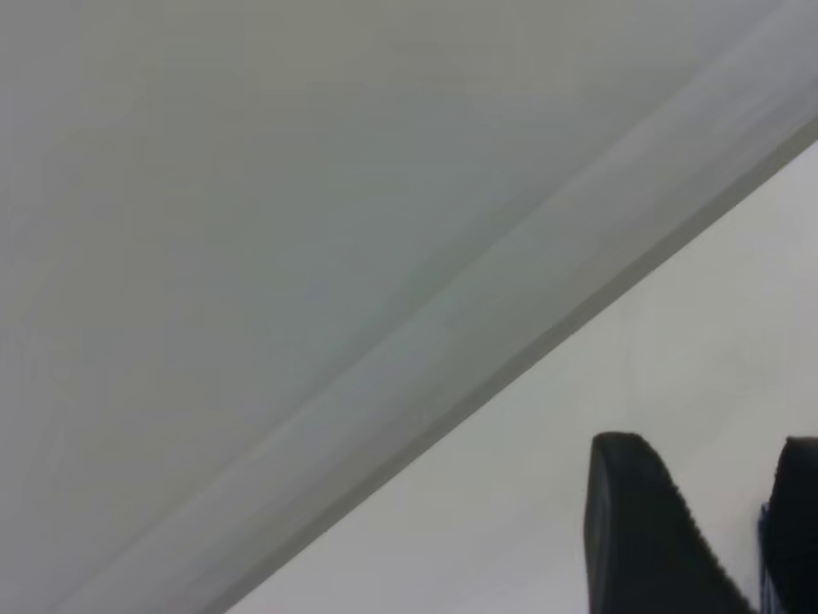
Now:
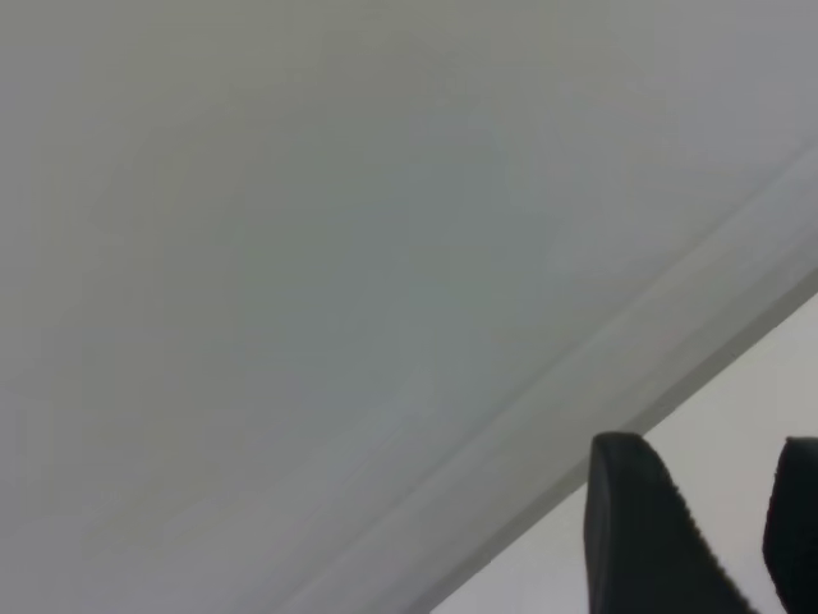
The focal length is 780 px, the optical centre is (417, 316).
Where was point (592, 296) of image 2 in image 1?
[543, 153]
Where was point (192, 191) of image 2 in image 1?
out of view
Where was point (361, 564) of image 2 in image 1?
[271, 458]
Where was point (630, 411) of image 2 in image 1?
[580, 290]
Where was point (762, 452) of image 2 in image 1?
[725, 334]
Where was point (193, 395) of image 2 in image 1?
[38, 253]
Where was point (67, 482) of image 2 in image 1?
out of view
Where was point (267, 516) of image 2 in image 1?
[154, 404]
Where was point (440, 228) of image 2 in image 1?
[357, 48]
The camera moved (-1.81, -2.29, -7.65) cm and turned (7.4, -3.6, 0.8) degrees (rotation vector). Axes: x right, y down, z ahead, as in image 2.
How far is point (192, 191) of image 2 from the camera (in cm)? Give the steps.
In image 1: out of view, so can't triangulate
Depth by eye ≈ 35.3 cm
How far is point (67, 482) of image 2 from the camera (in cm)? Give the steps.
In image 1: out of view, so can't triangulate
Depth by eye ≈ 40.5 cm
